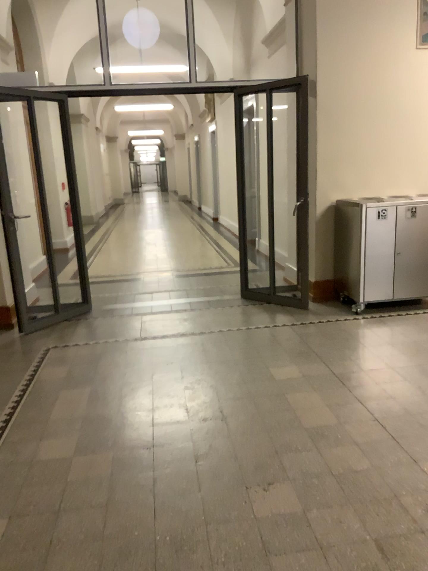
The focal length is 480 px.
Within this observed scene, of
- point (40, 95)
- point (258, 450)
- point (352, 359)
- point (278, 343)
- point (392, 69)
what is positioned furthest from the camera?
point (392, 69)

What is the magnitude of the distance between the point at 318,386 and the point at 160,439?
1062mm

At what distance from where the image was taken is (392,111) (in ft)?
14.9

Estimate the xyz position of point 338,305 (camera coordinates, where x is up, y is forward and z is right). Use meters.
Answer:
(-0.25, 4.58, 1.21)

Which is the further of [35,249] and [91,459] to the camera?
[35,249]

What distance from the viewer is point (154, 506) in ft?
6.52

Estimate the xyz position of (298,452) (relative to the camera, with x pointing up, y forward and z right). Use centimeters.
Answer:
(-83, 229, 41)

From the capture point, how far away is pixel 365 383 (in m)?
2.95

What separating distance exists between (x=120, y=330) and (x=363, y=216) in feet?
7.70

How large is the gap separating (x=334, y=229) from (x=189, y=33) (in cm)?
237

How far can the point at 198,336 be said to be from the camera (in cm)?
396

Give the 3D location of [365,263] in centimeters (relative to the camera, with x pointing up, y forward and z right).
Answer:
(14, 421, 134)

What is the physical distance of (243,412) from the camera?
2.70 meters

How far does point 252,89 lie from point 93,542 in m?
3.95

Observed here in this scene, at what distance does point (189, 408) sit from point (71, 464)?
741 mm

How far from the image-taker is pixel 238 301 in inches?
193

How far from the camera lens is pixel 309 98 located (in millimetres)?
4367

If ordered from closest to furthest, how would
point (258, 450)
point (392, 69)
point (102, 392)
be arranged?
1. point (258, 450)
2. point (102, 392)
3. point (392, 69)

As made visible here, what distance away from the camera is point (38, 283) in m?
4.40

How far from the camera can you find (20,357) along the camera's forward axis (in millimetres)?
3711

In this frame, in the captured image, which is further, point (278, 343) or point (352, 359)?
point (278, 343)

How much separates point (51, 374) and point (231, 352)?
51.4 inches
